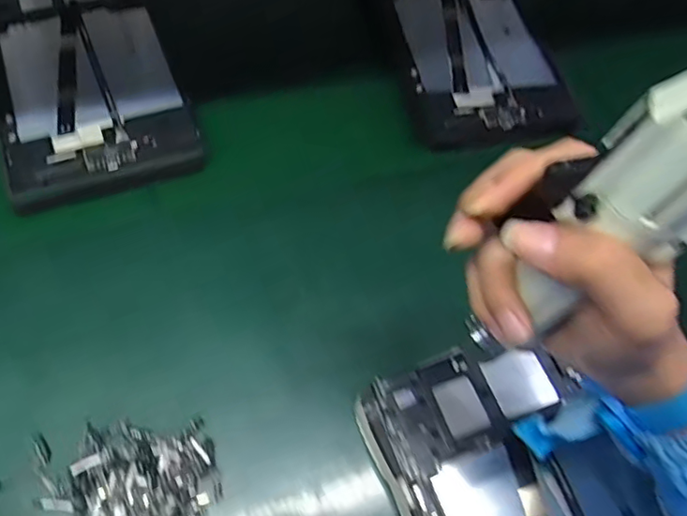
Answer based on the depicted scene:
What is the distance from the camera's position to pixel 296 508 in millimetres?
361

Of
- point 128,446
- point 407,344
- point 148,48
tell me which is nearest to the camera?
point 128,446

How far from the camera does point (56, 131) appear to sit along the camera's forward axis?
0.440 metres

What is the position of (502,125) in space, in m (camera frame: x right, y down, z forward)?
(0.137, -0.116, 0.510)

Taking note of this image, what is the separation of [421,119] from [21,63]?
0.352 meters

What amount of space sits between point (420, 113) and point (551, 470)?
11.92 inches

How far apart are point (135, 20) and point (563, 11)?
112.2 centimetres

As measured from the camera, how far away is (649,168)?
19.5cm

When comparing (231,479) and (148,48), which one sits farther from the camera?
(148,48)

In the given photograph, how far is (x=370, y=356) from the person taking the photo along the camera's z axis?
1.326 feet

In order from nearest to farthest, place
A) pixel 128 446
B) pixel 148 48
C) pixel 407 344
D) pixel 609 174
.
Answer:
1. pixel 609 174
2. pixel 128 446
3. pixel 407 344
4. pixel 148 48

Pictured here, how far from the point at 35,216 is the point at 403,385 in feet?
0.965

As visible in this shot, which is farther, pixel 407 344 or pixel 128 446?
pixel 407 344

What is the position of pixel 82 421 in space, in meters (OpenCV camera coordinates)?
(-0.174, 0.108, 0.368)

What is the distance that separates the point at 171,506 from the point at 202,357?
0.330 ft

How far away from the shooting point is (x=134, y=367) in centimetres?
39.4

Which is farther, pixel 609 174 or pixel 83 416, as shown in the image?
pixel 83 416

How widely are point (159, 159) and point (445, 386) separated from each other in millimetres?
277

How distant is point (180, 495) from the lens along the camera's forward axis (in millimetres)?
347

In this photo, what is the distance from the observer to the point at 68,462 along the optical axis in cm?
35.1

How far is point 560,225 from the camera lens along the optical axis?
222 mm

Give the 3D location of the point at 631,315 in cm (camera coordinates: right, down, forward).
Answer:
(10.2, 2.0, 21.4)

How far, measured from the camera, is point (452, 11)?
58.0 cm
